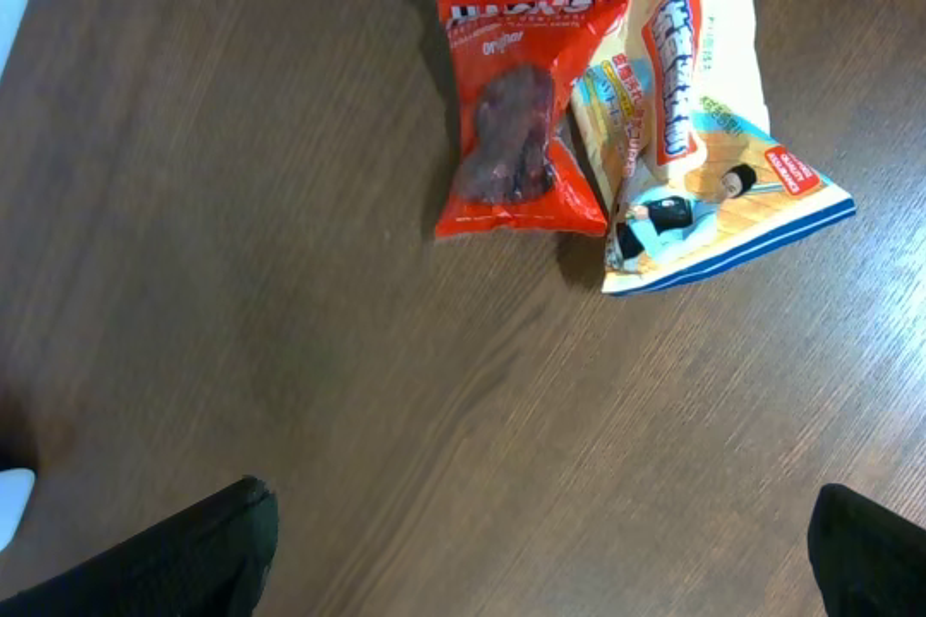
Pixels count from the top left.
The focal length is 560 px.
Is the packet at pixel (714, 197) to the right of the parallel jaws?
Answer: Yes.
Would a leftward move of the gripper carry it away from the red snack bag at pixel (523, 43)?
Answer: No.
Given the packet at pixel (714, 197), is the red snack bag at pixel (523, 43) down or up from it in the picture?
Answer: up
